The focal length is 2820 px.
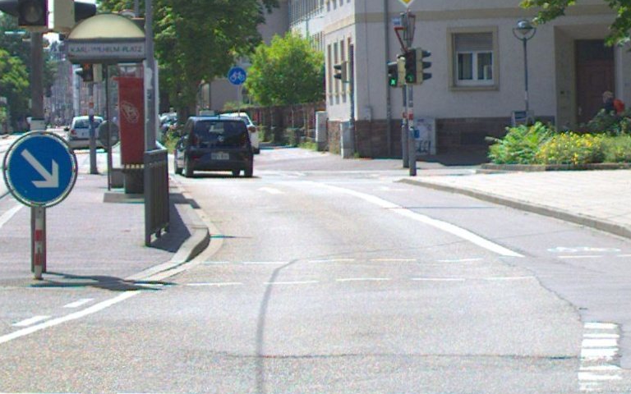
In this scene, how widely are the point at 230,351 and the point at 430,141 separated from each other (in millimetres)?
48818

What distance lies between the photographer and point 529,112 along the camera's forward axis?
7974cm

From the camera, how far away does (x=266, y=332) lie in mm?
20388

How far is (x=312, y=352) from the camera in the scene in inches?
727

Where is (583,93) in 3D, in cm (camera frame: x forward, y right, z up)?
(7925, 758, 290)

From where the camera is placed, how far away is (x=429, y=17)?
221 feet

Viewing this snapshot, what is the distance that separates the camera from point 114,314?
2236 centimetres

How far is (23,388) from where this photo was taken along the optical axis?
1585cm

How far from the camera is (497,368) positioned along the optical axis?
682 inches

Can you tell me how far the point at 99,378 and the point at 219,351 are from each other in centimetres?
209

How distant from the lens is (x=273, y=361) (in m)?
17.8

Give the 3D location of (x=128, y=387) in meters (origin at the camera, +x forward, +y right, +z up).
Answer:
(16.04, -1.06, -1.08)

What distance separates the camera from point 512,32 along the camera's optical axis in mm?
79788

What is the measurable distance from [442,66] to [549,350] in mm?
48983

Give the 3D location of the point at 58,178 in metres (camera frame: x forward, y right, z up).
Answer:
(24.47, -2.22, 0.16)

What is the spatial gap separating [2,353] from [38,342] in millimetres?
933
